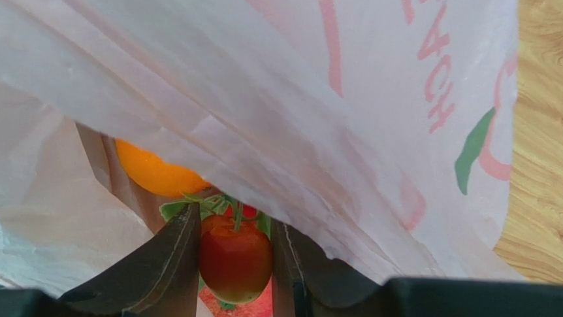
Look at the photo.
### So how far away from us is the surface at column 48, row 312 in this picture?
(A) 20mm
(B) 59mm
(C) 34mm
C

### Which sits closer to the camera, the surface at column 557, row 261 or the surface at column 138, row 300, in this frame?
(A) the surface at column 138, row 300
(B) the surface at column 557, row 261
A

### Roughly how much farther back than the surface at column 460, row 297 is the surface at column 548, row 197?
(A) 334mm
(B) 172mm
A

